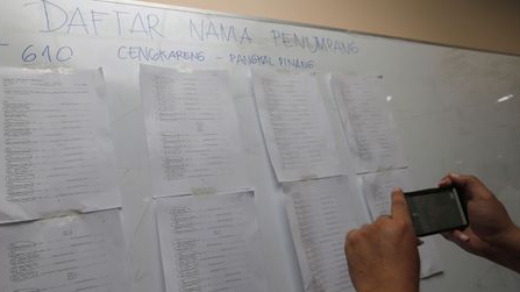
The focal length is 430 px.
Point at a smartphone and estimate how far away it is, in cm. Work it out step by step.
Pixel: (436, 211)
Edges: (408, 207), (467, 214)
Size in the image = √((467 − 408)² + (214 − 207)²) = 59 px
Real size ≈ 9.5 cm
Depth = focal length × real size / size in the image = 430 × 9.5 / 59 = 69.2 cm
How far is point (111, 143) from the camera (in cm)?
66.3
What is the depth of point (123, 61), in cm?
71.0
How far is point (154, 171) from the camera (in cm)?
68.0
